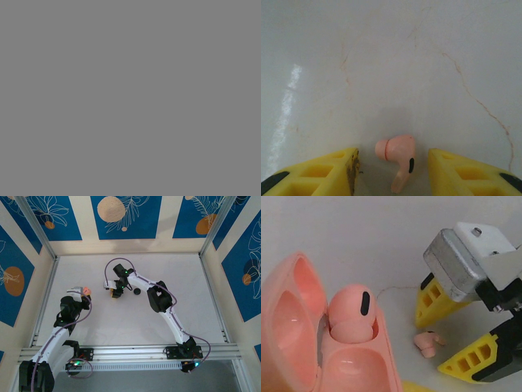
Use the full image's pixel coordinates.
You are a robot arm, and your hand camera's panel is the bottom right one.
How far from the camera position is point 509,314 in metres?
0.352

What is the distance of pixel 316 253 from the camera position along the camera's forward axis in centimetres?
32.1

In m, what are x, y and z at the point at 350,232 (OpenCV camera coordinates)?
(-0.047, -0.070, 0.358)

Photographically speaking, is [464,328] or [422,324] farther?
[464,328]

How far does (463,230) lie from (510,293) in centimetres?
4.5

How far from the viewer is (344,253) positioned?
0.334 m

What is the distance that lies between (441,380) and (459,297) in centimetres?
10.8

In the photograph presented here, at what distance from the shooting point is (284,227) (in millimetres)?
329

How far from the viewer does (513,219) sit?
0.488m

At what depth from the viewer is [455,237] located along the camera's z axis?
19.6 cm

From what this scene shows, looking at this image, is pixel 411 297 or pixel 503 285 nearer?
pixel 503 285

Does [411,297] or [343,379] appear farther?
[411,297]

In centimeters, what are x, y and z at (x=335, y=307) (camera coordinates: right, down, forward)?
(-1.7, 0.4, 9.6)

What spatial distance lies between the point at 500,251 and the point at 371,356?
0.142 m

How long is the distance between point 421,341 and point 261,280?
153 mm

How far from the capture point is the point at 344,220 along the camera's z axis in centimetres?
36.8

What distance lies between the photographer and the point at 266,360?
0.191 ft
